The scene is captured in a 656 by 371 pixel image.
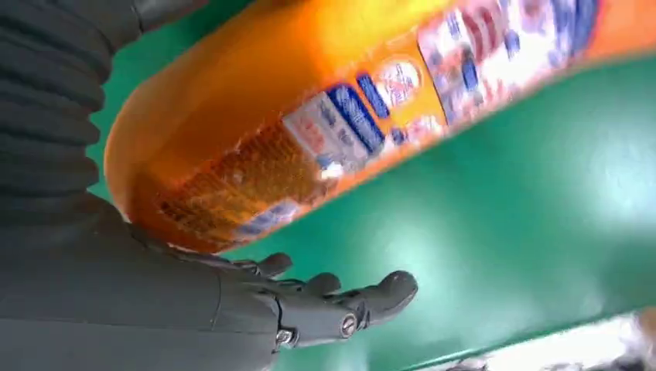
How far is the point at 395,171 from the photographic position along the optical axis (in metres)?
0.245

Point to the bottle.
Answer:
(309, 101)

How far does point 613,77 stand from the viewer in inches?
7.78

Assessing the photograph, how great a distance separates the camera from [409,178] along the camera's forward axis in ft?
0.829

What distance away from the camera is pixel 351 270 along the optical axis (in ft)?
1.147

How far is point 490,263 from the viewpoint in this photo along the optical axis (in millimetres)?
374

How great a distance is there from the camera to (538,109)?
21.2 centimetres

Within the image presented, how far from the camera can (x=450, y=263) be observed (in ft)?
1.189

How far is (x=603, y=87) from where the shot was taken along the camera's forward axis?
203 mm
